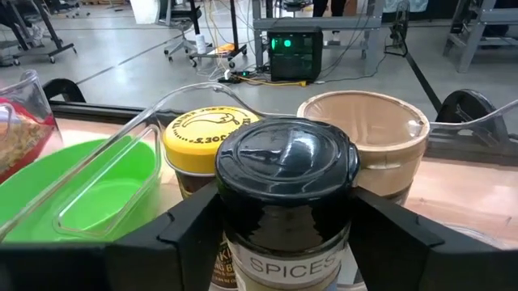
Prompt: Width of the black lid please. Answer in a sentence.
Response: Edge to edge, the black lid spans 38 mm.

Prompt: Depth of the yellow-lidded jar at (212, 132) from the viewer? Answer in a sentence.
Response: Along the camera's viewing axis, the yellow-lidded jar at (212, 132) is 121 mm out.

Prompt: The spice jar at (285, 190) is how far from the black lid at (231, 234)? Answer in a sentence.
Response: As the crow flies, the black lid to the spice jar at (285, 190) is 29 mm.

